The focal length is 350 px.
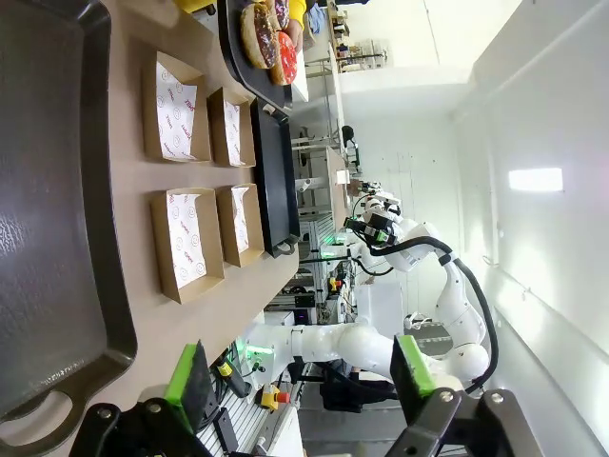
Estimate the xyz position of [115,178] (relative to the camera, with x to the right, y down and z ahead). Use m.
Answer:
(-0.208, -0.061, 0.339)

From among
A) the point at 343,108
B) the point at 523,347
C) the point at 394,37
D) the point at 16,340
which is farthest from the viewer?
the point at 343,108

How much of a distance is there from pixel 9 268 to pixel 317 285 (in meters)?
2.437

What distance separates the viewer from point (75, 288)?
27.1 cm

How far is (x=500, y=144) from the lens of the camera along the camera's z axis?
10.454ft

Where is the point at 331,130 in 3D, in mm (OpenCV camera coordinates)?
(343, -1267, 4131)

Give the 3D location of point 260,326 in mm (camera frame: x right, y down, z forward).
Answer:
(-138, 293, 1059)

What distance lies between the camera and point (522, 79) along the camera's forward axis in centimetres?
249.8

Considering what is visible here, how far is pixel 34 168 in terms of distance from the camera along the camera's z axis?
22.8 centimetres

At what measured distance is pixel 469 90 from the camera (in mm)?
3698

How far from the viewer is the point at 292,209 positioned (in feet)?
3.347

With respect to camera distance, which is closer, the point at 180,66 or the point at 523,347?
the point at 180,66

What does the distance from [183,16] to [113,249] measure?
411 millimetres

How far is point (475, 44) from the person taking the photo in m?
3.387

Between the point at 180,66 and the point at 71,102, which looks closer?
the point at 71,102

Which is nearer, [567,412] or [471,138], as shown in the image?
[567,412]

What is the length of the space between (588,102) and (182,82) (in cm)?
253.1

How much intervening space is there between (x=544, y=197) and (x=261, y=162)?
2.742 m

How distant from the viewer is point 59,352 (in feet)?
0.784

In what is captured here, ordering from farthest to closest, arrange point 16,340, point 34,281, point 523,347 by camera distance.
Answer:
point 523,347 → point 34,281 → point 16,340

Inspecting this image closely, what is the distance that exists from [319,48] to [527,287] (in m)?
3.509

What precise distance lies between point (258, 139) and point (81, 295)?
56.8cm

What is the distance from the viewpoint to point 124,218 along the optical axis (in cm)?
35.3
